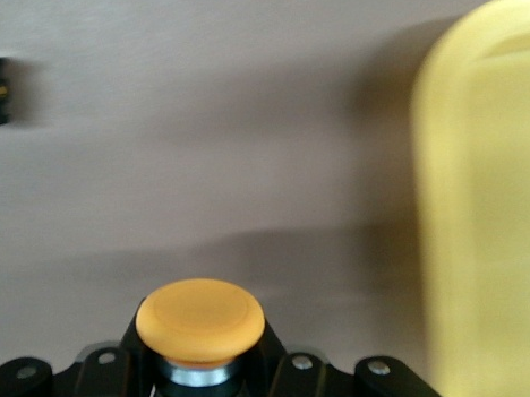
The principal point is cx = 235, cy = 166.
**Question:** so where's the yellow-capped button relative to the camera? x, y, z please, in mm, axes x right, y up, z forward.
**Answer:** -10, -43, 124

